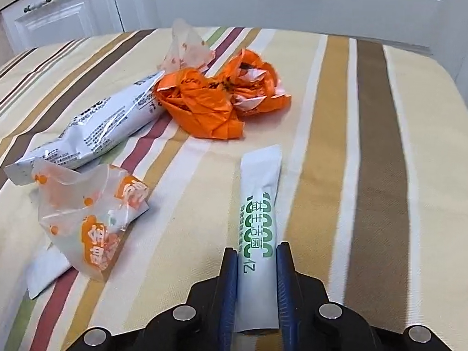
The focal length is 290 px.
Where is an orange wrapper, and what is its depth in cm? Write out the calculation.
Pixel: (208, 108)
Opposite edges: (216, 75), (236, 138)
Apparent size = sqrt((236 - 216)^2 + (138 - 75)^2) = 66 px
Real size ≈ 4.1 cm
Distance from the camera = focal length * real size / apparent size = 290 * 4.1 / 66 = 18.0 cm
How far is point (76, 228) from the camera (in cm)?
11.1
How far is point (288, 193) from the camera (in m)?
0.152
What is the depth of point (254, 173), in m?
0.153
